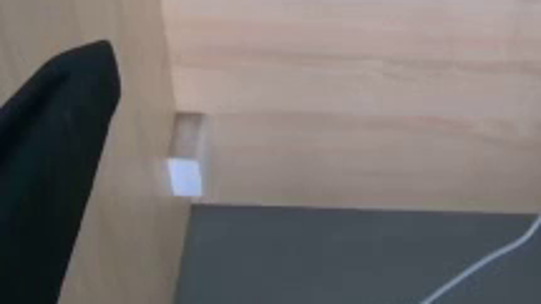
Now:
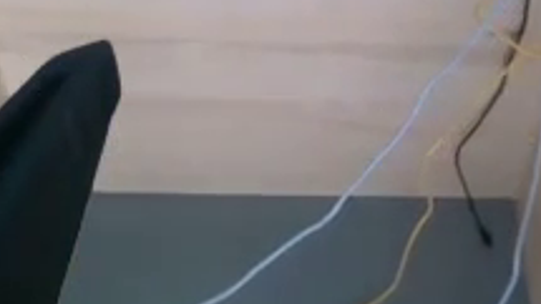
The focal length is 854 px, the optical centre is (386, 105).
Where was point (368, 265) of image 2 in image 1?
[525, 283]
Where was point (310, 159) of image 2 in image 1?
[466, 176]
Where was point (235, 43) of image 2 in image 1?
[417, 62]
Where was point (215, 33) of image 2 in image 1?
[398, 52]
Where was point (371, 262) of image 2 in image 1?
[527, 281]
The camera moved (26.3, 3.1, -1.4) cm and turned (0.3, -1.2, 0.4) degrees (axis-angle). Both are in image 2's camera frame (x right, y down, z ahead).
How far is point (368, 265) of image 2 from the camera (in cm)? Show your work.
Same point in image 1: (525, 283)
Lens distortion: small
Without the rotation = (525, 283) rotated by (-0.3, 1.2, -0.4) degrees = (545, 287)
Disparity in x = 545 − 368 = 177 px
Pixels from centre = 545 − 386 = 159 px
Depth = (focal length × move right − pixels from centre × move ahead) ÷ disparity = (854 × 26.3 − 159 × (-1.4)) ÷ 177 = (22460.2 − (-222.6)) ÷ 177 = 22682.8 ÷ 177 = 128.2 cm
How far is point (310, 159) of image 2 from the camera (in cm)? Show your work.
Same point in image 1: (466, 176)
Lens distortion: small
Without the rotation = (466, 176) rotated by (-0.3, 1.2, -0.4) degrees = (485, 180)
Disparity in x = 485 − 310 = 175 px
Pixels from centre = 485 − 386 = 99 px
Depth = (focal length × move right − pixels from centre × move ahead) ÷ disparity = (854 × 26.3 − 99 × (-1.4)) ÷ 175 = (22460.2 − (-138.6)) ÷ 175 = 22598.8 ÷ 175 = 129.1 cm
